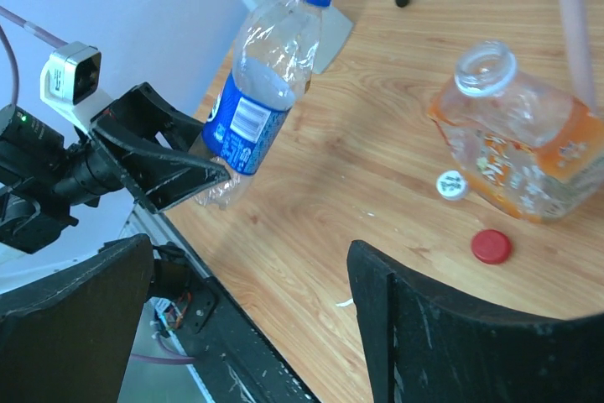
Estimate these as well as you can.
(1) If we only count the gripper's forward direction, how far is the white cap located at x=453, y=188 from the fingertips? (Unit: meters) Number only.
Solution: 0.163
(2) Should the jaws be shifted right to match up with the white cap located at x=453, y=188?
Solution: yep
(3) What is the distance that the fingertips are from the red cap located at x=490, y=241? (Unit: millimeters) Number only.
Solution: 284
